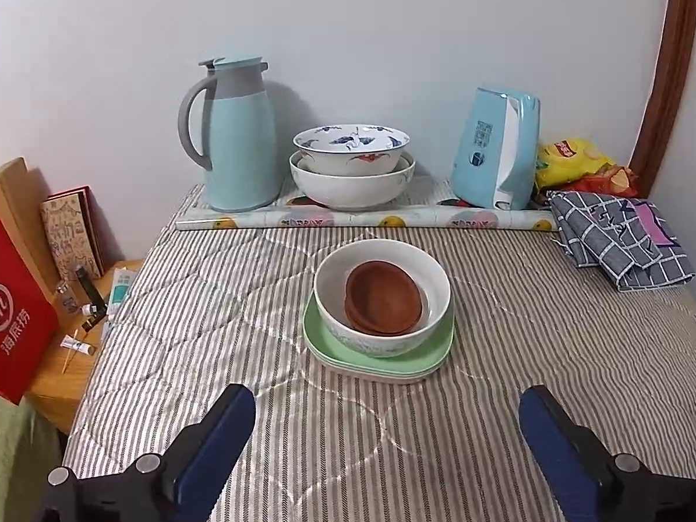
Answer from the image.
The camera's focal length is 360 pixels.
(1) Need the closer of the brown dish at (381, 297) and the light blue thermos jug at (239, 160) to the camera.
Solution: brown dish
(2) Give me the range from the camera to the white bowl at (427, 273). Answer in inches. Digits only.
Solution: 13.7
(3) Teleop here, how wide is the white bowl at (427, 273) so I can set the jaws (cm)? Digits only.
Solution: 12.2
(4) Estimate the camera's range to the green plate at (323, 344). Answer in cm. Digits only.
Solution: 32.7
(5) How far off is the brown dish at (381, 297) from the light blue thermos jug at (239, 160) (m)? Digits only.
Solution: 0.332
